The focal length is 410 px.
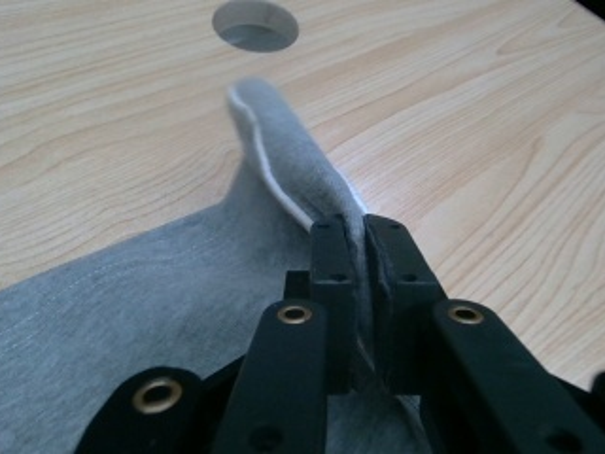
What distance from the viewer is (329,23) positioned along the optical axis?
25.2 cm

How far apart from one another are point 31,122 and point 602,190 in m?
0.283

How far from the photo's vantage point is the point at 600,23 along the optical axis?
1.011 feet

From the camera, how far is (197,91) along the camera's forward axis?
20.5 cm

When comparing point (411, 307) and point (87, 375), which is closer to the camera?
point (411, 307)

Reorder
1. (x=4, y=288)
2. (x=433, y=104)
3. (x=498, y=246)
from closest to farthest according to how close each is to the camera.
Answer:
(x=4, y=288)
(x=498, y=246)
(x=433, y=104)

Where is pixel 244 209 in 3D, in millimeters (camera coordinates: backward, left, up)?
(-171, 24, 7)

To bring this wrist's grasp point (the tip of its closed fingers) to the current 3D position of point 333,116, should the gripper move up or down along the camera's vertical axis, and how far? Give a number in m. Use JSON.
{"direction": "up", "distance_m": 0.065}

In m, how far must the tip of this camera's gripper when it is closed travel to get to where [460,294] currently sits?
0.080

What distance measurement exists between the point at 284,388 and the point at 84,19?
9.37 inches

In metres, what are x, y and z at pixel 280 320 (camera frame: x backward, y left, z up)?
(-0.071, 0.004, -0.016)

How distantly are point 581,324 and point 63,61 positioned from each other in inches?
10.53

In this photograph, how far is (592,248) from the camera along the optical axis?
19.3 centimetres

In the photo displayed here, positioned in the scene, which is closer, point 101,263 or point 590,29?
point 101,263

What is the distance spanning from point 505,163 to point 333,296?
0.174 meters

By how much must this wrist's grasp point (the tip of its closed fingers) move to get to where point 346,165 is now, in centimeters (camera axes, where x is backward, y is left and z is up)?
(-8.2, -0.8, 3.7)

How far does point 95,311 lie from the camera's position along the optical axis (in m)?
0.133

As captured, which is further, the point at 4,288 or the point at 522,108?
the point at 522,108

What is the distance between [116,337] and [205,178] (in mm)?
77

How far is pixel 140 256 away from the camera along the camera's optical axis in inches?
6.08

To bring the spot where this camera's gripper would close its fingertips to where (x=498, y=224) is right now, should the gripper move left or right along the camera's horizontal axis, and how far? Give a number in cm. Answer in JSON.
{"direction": "right", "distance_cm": 8.0}

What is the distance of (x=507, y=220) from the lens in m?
0.194

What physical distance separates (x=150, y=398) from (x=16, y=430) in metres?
0.068

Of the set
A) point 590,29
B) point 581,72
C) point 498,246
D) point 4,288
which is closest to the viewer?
point 4,288

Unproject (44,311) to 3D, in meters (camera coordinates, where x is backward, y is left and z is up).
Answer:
(-0.128, 0.080, -0.026)

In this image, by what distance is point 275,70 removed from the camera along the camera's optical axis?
0.222m

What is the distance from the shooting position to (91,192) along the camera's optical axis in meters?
0.168
